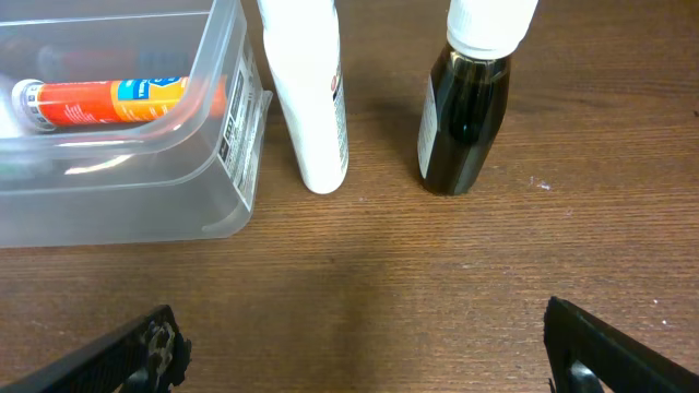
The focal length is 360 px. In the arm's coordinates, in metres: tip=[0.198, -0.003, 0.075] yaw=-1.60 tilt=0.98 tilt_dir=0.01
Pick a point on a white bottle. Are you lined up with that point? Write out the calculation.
White bottle: pixel (299, 21)
Spot straight below the gripper: (356, 362)
Offset right in the image: about -0.016 m
Offset up in the image: about 0.100 m
Image right, in the arm's axes = (cos(yaw), sin(yaw)) = (cos(-1.60), sin(-1.60)) = (-0.029, -1.000)
Image up, in the arm's axes = (-sin(yaw), cos(yaw)) = (1.000, -0.029)
Move = offset right * image right + offset up * image up = -0.016 * (-0.029, -1.000) + 0.100 * (1.000, -0.029) = (0.100, 0.013) m
New position = tip + move = (0.198, -0.003) + (0.100, 0.013) = (0.298, 0.010) m
Distance to move = sqrt(0.100^2 + 0.013^2) = 0.101 m
Lined up (within 0.02 m)? 0.101 >= 0.02, so no
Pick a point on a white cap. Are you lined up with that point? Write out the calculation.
White cap: pixel (488, 22)
Spot straight below the gripper: (356, 362)
Offset right in the image: about 0.051 m
Offset up in the image: about 0.100 m
Image right, in the arm's axes = (cos(yaw), sin(yaw)) = (cos(-1.60), sin(-1.60)) = (-0.029, -1.000)
Image up, in the arm's axes = (-sin(yaw), cos(yaw)) = (1.000, -0.029)
Move = offset right * image right + offset up * image up = 0.051 * (-0.029, -1.000) + 0.100 * (1.000, -0.029) = (0.099, -0.054) m
New position = tip + move = (0.198, -0.003) + (0.099, -0.054) = (0.297, -0.057) m
Distance to move = sqrt(0.099^2 + (-0.054)^2) = 0.113 m
Lined up (within 0.02 m)? 0.113 >= 0.02, so no
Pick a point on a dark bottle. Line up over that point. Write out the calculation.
Dark bottle: pixel (470, 75)
Spot straight below the gripper: (356, 362)
Offset right in the image: about 0.050 m
Offset up in the image: about 0.099 m
Image right, in the arm's axes = (cos(yaw), sin(yaw)) = (cos(-1.60), sin(-1.60)) = (-0.029, -1.000)
Image up, in the arm's axes = (-sin(yaw), cos(yaw)) = (1.000, -0.029)
Move = offset right * image right + offset up * image up = 0.050 * (-0.029, -1.000) + 0.099 * (1.000, -0.029) = (0.098, -0.053) m
New position = tip + move = (0.198, -0.003) + (0.098, -0.053) = (0.296, -0.056) m
Distance to move = sqrt(0.098^2 + (-0.053)^2) = 0.111 m
Lined up already (within 0.02 m)? 0.111 >= 0.02, so no
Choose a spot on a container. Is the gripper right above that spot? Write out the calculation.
Container: pixel (120, 181)
Spot straight below the gripper: (356, 362)
Offset right in the image: about -0.093 m
Offset up in the image: about 0.058 m
Image right, in the arm's axes = (cos(yaw), sin(yaw)) = (cos(-1.60), sin(-1.60)) = (-0.029, -1.000)
Image up, in the arm's axes = (-sin(yaw), cos(yaw)) = (1.000, -0.029)
Move = offset right * image right + offset up * image up = -0.093 * (-0.029, -1.000) + 0.058 * (1.000, -0.029) = (0.061, 0.091) m
New position = tip + move = (0.198, -0.003) + (0.061, 0.091) = (0.259, 0.088) m
Distance to move = sqrt(0.061^2 + 0.091^2) = 0.110 m
Lined up (within 0.02 m)? 0.110 >= 0.02, so no
